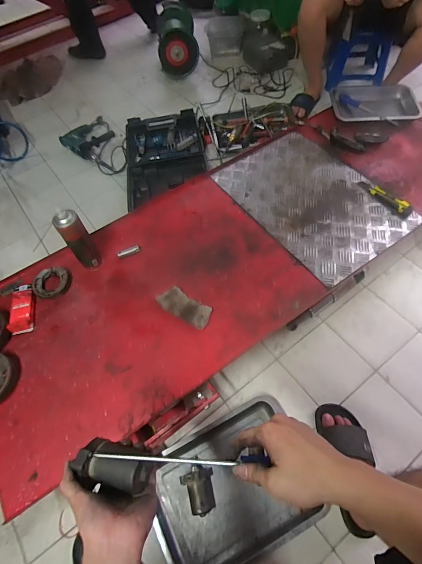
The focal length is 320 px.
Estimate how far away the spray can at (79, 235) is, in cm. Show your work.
Opposite edges: (59, 211), (97, 266)
Physical size ≈ 18.4 cm
Apparent size = √((97 − 59)² + (266 − 211)²) = 67 px
Distance = focal length × physical size / apparent size = 320 × 18.4 / 67 = 87.9 cm
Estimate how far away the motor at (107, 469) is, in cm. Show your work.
Opposite edges: (69, 462), (150, 480)
Physical size ≈ 11.2 cm
Apparent size = √((150 − 69)² + (480 − 462)²) = 83 px
Distance = focal length × physical size / apparent size = 320 × 11.2 / 83 = 43.2 cm
